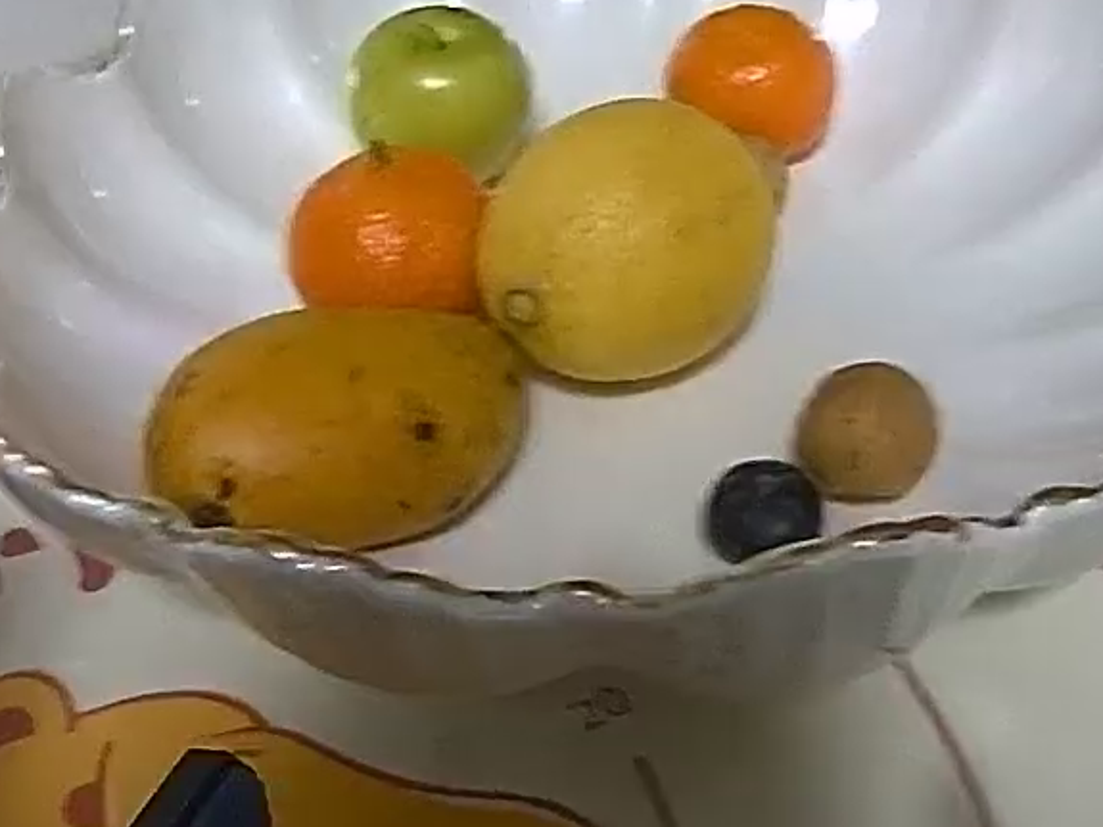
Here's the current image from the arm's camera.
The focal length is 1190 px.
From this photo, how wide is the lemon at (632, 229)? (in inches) That'd be about 2.2 in.
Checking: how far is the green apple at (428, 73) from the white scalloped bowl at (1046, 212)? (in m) Somewhere around 0.155 m.
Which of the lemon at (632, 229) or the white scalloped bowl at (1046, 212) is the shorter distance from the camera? The lemon, by the look of it.
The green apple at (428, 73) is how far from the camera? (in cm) Looks like 27.5 cm.
